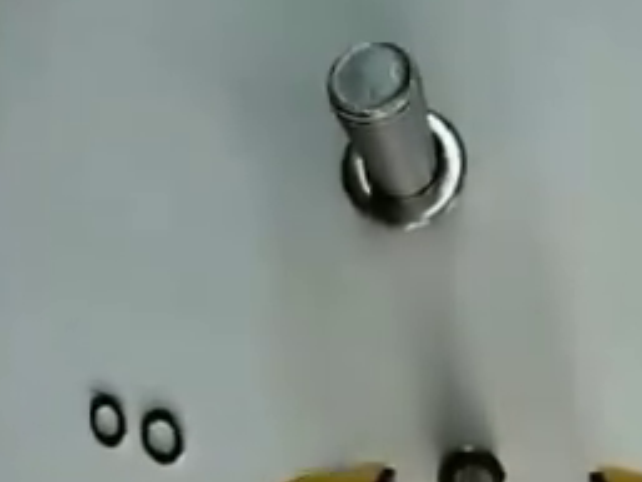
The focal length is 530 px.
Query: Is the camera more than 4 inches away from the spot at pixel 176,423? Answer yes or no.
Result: Yes.
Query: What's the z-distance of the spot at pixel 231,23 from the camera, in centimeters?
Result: 19.9 centimeters, roughly.
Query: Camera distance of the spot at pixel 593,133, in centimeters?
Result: It's 15.0 centimeters away.
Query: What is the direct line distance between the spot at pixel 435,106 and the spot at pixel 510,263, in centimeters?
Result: About 5.7 centimeters apart.
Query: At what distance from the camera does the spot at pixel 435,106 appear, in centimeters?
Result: About 16.7 centimeters.
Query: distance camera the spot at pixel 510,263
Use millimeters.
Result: That's 149 millimeters.
